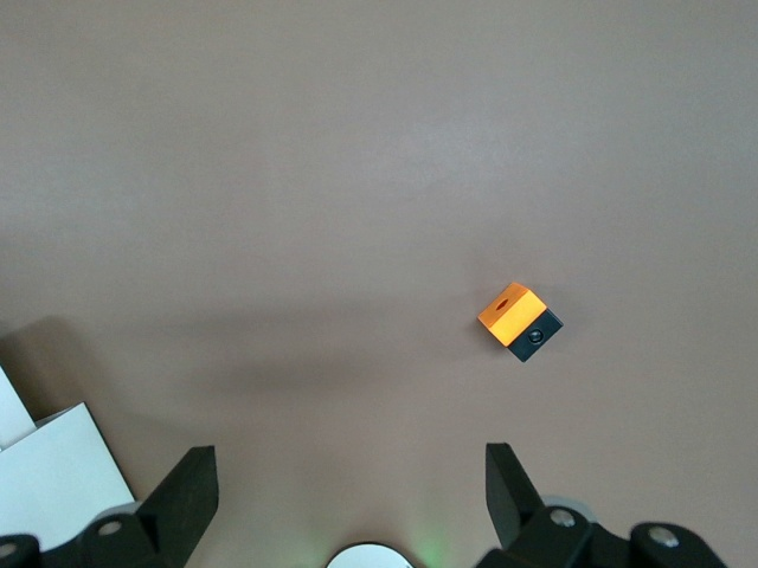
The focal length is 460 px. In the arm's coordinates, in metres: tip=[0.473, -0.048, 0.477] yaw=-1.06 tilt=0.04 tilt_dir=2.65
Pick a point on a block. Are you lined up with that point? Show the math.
Block: pixel (516, 320)
Where the gripper would land: (381, 281)
Offset right in the picture ≈ 0.170 m
Offset up in the picture ≈ -0.041 m
Picture right, in the arm's axes = (cos(yaw), sin(yaw)) = (cos(-1.06), sin(-1.06)) = (0.489, -0.872)
Picture up, in the arm's axes = (-sin(yaw), cos(yaw)) = (0.872, 0.489)
Move = offset right × picture right + offset up × picture up = 0.170 × (0.489, -0.872) + (-0.041) × (0.872, 0.489) = (0.047, -0.168) m
Goal = tip + move = (0.473, -0.048) + (0.047, -0.168) = (0.520, -0.216) m
Distance to move = √(0.047² + (-0.168)²) = 0.174 m
Lined up (within 0.02 m)? 0.174 ≥ 0.02, so no
